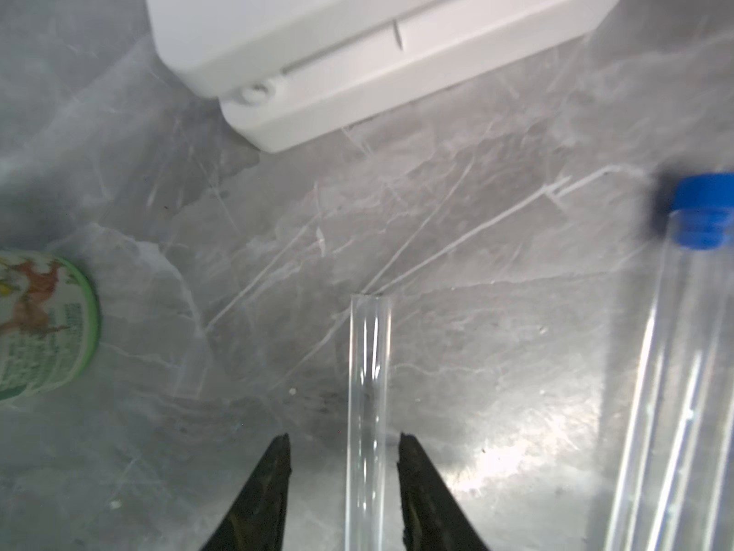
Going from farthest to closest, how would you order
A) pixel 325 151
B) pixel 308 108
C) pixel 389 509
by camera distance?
pixel 325 151
pixel 308 108
pixel 389 509

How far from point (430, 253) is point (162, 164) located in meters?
0.13

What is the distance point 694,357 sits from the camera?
10.9 centimetres

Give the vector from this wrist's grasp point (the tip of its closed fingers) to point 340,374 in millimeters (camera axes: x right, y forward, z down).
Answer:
(-6, 32, -13)

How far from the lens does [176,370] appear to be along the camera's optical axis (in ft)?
0.45

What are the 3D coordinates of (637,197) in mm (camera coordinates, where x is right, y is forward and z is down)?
(93, 112, -25)

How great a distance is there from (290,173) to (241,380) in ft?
0.29

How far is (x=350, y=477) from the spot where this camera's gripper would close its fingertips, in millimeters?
40

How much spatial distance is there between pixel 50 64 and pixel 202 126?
9.9 cm

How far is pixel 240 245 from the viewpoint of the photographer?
134mm

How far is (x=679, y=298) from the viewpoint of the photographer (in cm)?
11.0

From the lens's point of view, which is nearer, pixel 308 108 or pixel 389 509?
pixel 389 509

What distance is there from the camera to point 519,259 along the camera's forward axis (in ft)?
0.39

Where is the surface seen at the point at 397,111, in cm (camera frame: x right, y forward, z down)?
(1.2, 12.5, -6.2)

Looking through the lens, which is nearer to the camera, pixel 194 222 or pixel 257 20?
pixel 257 20

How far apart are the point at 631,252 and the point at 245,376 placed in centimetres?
15.5

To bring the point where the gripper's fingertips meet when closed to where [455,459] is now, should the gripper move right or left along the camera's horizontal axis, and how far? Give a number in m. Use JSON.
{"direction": "right", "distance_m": 0.039}

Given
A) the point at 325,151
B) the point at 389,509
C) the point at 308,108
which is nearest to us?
the point at 389,509

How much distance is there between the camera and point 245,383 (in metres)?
0.13

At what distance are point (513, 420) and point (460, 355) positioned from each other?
2.9 centimetres

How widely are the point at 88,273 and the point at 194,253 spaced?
6.2cm

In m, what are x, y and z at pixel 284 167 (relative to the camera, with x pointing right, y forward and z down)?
(-0.036, 0.132, -0.044)

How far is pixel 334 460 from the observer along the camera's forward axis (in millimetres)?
126

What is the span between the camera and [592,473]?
0.369 feet

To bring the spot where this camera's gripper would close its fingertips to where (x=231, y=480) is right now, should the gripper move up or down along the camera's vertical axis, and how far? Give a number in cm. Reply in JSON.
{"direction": "down", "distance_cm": 3.4}

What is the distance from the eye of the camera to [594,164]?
114 millimetres

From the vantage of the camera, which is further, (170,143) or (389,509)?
(170,143)
